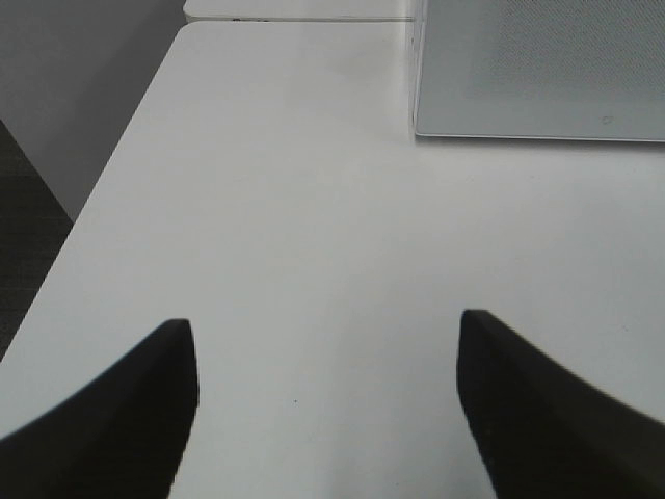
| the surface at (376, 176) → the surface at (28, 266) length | 1.45 metres |
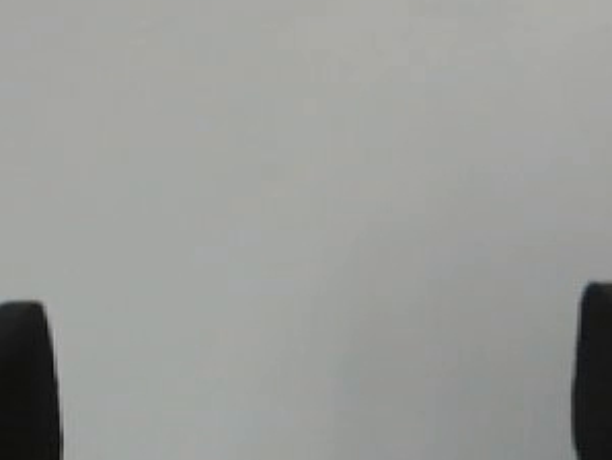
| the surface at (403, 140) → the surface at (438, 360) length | 0.11 metres |
